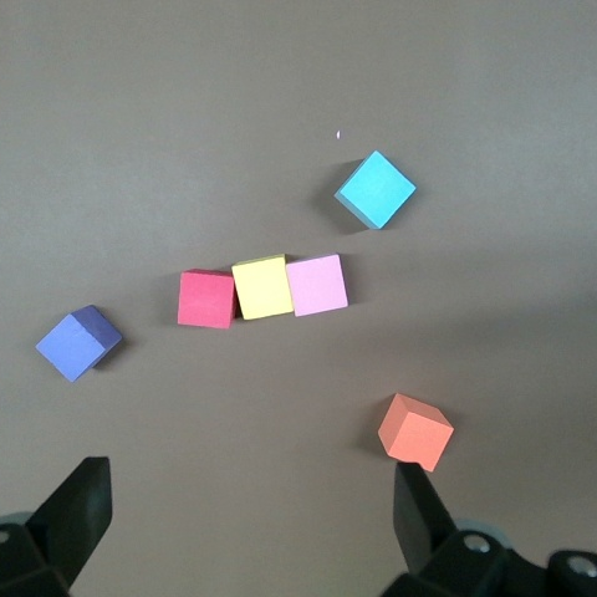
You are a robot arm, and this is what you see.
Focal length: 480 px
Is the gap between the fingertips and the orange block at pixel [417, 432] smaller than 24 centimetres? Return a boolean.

False

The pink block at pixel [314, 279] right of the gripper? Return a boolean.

True

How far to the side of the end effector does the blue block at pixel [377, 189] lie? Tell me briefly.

11.2 centimetres to the right, roughly.

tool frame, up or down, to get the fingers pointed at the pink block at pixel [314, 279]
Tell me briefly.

The gripper should go up.

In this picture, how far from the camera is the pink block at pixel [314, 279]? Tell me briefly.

About 53.8 centimetres.

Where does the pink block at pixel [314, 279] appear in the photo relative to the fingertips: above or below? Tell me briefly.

The pink block at pixel [314, 279] appears above the fingertips in the photo.

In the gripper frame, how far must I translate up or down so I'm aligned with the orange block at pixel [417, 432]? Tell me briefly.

The gripper should go 12.4 centimetres down.

